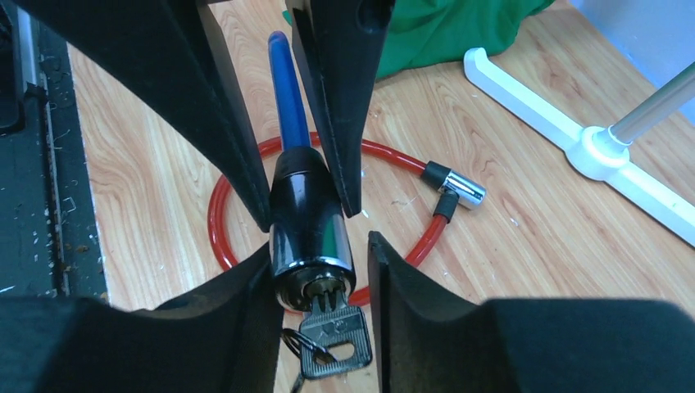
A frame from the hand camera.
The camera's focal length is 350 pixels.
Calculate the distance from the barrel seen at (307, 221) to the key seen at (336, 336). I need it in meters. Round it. 0.03 m
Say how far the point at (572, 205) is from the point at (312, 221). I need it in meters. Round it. 0.37 m
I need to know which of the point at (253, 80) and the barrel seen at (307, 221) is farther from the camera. the point at (253, 80)
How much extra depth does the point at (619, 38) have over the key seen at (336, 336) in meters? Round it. 0.44 m
